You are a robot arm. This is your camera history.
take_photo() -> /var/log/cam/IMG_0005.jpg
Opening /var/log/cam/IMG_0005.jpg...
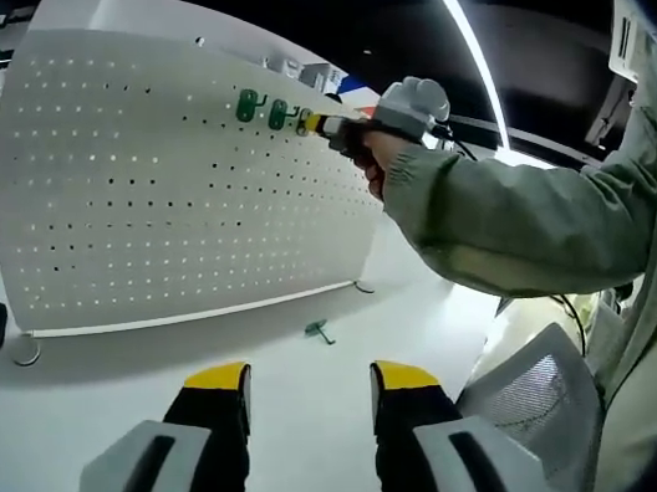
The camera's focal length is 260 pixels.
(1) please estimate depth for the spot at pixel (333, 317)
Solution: Its depth is about 48cm.
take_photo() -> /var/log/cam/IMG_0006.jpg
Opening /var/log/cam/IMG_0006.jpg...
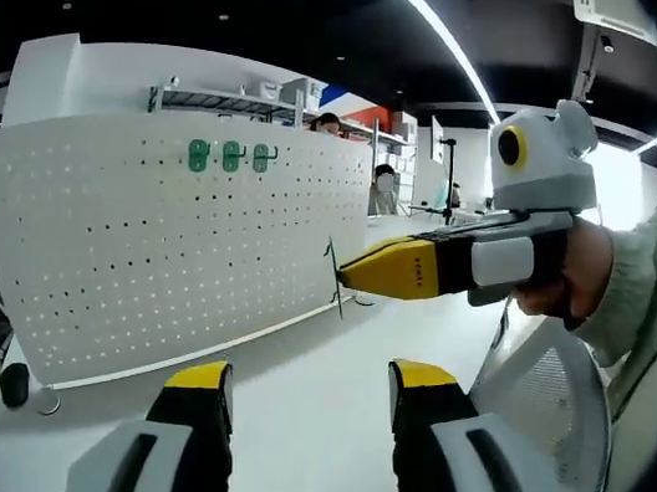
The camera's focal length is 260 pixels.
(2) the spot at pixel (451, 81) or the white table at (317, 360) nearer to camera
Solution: The white table at (317, 360).
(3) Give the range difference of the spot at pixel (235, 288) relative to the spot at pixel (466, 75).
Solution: My estimate is -262cm.
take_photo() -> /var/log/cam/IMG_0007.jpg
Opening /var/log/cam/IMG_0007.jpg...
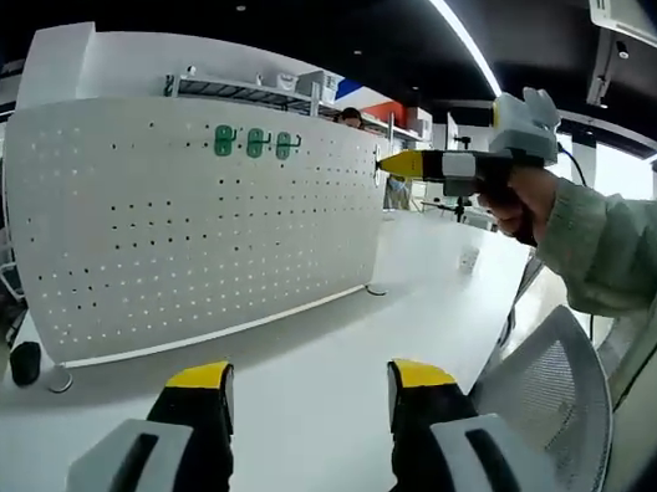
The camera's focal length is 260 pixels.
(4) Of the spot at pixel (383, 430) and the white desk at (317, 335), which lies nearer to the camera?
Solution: the spot at pixel (383, 430)
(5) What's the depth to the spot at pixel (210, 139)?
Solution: Close to 31cm.
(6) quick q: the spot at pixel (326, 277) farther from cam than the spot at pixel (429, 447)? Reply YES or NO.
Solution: YES
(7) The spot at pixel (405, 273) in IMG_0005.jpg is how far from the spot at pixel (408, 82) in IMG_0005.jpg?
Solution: Close to 66cm.
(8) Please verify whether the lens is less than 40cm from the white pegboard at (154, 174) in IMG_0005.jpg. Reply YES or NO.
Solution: YES
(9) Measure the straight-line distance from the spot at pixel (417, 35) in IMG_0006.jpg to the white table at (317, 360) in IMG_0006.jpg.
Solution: ~334cm
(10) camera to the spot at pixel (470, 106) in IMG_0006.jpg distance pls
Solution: I'd estimate 405cm.
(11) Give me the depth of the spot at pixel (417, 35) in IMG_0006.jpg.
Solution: It's about 218cm away.
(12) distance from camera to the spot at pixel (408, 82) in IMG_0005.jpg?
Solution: The camera is 24cm from the spot at pixel (408, 82) in IMG_0005.jpg.
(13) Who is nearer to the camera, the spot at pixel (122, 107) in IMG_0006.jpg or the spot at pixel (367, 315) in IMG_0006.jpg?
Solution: I'd say the spot at pixel (367, 315) in IMG_0006.jpg.
